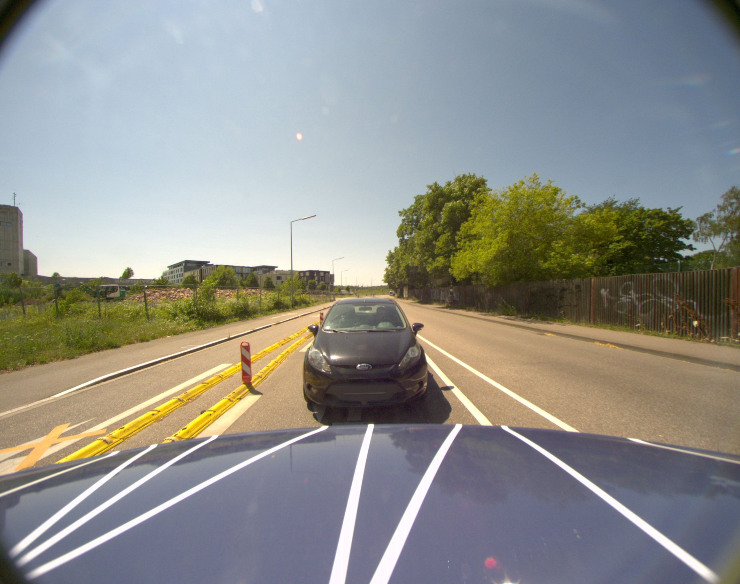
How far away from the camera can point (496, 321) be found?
1430 centimetres

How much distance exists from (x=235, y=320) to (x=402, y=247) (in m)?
26.3

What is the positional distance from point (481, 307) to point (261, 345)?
16732mm

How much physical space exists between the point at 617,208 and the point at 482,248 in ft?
182

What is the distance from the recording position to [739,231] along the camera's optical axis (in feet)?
149

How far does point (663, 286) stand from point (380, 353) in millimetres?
10733

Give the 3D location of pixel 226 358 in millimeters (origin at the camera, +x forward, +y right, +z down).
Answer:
(6972, -3880, 1719)

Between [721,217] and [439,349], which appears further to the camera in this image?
[721,217]

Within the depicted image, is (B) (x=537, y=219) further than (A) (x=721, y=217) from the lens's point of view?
No

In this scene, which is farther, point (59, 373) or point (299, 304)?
point (299, 304)

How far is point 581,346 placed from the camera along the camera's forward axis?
8.26 metres

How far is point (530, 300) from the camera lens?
14.7 meters

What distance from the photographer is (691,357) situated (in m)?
6.29

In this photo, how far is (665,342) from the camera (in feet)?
26.1

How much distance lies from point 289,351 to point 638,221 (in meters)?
61.7

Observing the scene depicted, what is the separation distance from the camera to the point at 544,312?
13.7 meters

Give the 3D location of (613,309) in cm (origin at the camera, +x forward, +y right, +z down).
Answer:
(1007, 938, 56)

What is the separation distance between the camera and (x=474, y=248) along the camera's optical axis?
1892 cm

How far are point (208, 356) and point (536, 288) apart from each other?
15357 millimetres

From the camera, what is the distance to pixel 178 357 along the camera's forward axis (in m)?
7.01

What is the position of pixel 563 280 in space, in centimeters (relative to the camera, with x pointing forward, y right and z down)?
(1330, 985, -76)

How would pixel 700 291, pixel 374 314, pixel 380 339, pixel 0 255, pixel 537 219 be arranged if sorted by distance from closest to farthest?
pixel 380 339 < pixel 374 314 < pixel 700 291 < pixel 0 255 < pixel 537 219

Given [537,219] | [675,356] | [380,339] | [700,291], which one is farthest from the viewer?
[537,219]
